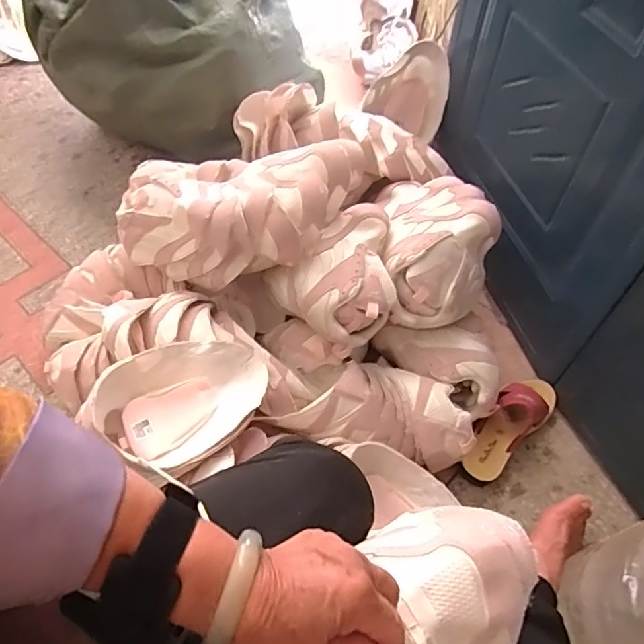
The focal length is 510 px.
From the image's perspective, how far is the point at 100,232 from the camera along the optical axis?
1118mm

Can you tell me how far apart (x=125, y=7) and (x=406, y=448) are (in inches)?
35.10

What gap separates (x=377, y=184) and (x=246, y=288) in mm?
314

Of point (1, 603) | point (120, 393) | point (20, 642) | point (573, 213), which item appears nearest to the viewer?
point (1, 603)

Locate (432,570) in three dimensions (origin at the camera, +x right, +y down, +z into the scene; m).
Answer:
(0.079, 0.176, 0.365)

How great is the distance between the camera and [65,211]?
1.182 meters

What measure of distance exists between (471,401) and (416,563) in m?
0.478

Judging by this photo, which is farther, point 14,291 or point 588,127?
point 14,291

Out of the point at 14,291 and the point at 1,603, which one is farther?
the point at 14,291

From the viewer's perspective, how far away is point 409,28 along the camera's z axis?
53.00 inches

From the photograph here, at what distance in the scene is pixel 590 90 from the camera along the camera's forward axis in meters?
0.689

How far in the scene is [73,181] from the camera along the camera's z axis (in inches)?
47.85

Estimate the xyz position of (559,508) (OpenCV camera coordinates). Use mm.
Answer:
(339, 266, 736)

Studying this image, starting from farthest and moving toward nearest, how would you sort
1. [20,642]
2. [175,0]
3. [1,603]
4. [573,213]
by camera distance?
[175,0] > [573,213] > [20,642] > [1,603]

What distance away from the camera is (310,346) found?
827 mm

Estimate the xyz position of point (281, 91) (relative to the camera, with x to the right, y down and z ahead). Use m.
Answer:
(-0.071, -0.412, 0.920)

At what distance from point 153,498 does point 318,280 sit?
0.515m

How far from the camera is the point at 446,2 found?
133.5 centimetres

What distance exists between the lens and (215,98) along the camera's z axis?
102.9cm

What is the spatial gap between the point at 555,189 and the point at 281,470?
0.642 m

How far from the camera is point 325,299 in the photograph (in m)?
0.739

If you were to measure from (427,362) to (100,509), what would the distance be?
626 mm
